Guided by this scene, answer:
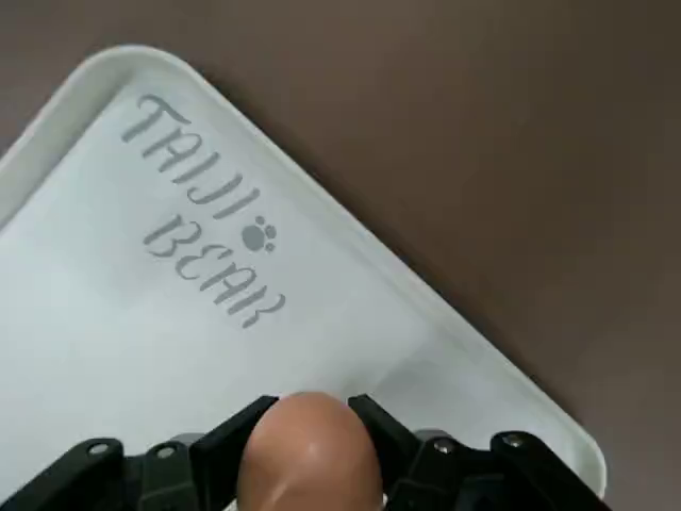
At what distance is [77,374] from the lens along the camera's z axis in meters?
0.188

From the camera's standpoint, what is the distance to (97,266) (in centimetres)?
18.2

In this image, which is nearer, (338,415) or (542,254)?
(338,415)

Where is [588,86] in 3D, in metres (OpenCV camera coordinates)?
(0.116, -0.080, 0.193)

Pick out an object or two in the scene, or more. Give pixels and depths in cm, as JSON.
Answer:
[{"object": "egg", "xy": [309, 452], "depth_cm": 11.6}, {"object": "tray", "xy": [161, 276], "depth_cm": 18.5}]

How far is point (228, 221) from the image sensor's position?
0.605ft

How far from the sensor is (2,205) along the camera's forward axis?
0.571 ft

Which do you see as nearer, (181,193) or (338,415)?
(338,415)

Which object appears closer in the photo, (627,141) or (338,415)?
(338,415)

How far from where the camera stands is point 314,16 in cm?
18.0

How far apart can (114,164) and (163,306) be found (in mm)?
66

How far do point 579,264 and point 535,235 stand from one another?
0.027 m

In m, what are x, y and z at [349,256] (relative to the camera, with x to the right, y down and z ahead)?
(0.004, -0.001, 0.191)

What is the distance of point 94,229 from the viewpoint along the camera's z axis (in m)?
0.180

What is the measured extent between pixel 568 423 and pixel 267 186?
18.9 cm

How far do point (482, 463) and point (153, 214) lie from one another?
159 millimetres

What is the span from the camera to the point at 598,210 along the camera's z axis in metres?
0.200

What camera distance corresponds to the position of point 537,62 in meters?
0.189
